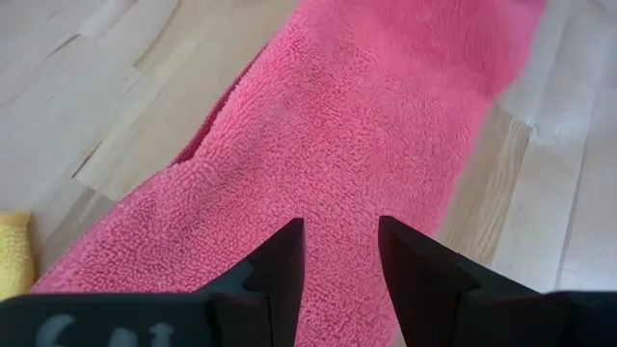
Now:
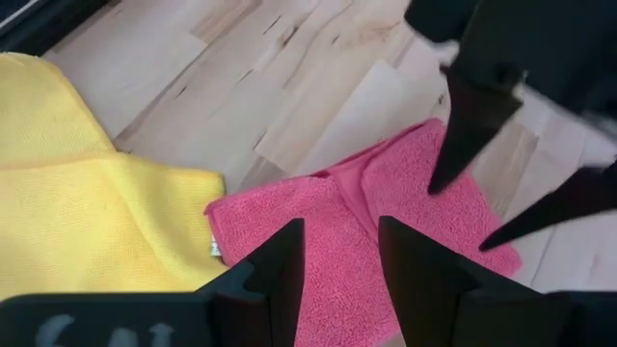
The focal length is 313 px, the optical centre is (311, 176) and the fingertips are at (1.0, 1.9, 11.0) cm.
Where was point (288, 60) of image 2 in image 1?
[147, 19]
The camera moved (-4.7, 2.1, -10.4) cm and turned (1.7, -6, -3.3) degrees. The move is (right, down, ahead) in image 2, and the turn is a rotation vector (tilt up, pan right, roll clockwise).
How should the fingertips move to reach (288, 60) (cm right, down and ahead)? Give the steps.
Match in image 1: (147, 19)
Lens distortion: small
Without the rotation = (147, 19) rotated by (-1.7, 6, 3.3) degrees = (197, 30)
Parallax in x = 197 - 288 = -91 px
Pixels from centre = 197 - 311 = -114 px
Depth = (focal length * move right - pixels from centre * move ahead) / parallax = (313 * (-4.7) - (-114) * (-10.4)) / (-91) = (-1471.1 - 1185.6) / (-91) = -2656.7 / (-91) = 29.2 cm
Right of the camera = (x - centre x) * depth / focal length = (288 - 311) * 29.2 / 313 = -2.1 cm
Down from the camera = (y - centre y) * depth / focal length = (60 - 176) * 29.2 / 313 = -10.8 cm
From the fingertips = (right, down, depth) - fingertips = (-2.1, -10.8, 29.2) - (1.0, 1.9, 11.0) = (-3.1, -12.7, 18.2) cm
Between the fingers? no
